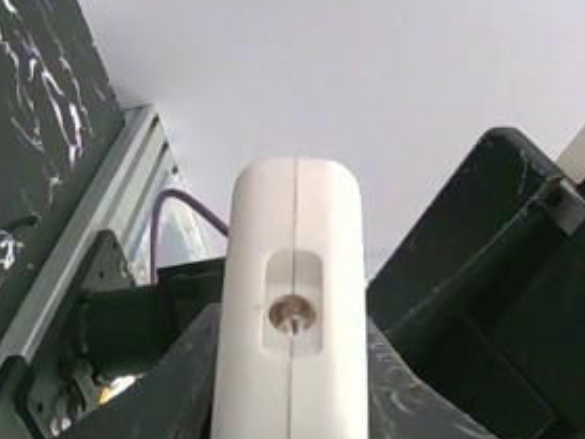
1. how far apart the spot at column 247, row 385 and the spot at column 111, row 293
Options: 3483 mm | 961 mm | 1830 mm | 505 mm
505 mm
2. Next, the distance between the spot at column 237, row 437 and the spot at column 40, row 312.
Options: 483 mm | 699 mm
483 mm
3. the camera and the spot at column 247, row 385 less than 49 mm apart?
Options: Yes | No
No
4. How far are the spot at column 567, row 120 and the spot at column 32, row 412 from each other?
Options: 572 mm | 282 mm
572 mm
5. For this image, determine the depth of the spot at column 237, row 437.
Options: 39 mm | 19 mm | 82 mm
82 mm
